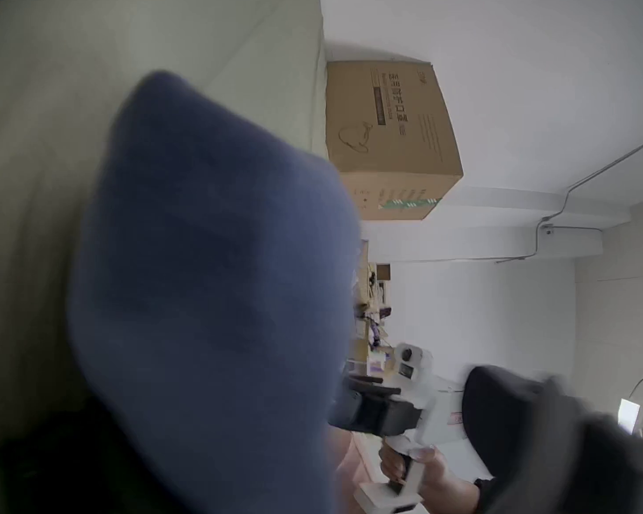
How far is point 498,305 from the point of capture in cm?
281.9

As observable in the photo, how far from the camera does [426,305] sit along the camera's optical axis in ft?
9.797

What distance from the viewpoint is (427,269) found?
3.055 m

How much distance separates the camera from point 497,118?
44.74 inches

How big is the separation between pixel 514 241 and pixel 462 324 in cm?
140.0

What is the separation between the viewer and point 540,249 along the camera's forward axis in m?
2.773

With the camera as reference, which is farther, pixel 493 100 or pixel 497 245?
pixel 497 245

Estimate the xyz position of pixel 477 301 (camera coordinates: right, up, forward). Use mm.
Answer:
(2067, -593, 2883)

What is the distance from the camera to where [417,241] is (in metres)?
3.080

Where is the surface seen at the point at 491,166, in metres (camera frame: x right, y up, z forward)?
(1.427, 0.766, 1.708)

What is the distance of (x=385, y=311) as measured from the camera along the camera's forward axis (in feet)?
9.530

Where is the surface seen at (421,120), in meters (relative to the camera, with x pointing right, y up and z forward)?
(0.377, 0.524, 0.819)

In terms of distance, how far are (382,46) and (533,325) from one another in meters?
3.844

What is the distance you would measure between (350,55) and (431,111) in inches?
17.48

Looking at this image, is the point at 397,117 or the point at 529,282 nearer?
the point at 397,117

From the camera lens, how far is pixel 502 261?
2.888 m

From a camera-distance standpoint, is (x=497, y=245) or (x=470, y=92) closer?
(x=470, y=92)

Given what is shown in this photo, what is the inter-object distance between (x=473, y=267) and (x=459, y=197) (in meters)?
1.183

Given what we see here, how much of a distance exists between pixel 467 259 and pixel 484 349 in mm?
1264

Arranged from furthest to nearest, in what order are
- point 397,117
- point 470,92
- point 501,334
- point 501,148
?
point 501,334, point 501,148, point 470,92, point 397,117

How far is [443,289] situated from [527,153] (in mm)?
2006

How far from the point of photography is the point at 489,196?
2.234 m

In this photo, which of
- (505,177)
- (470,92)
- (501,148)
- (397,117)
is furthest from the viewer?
(505,177)
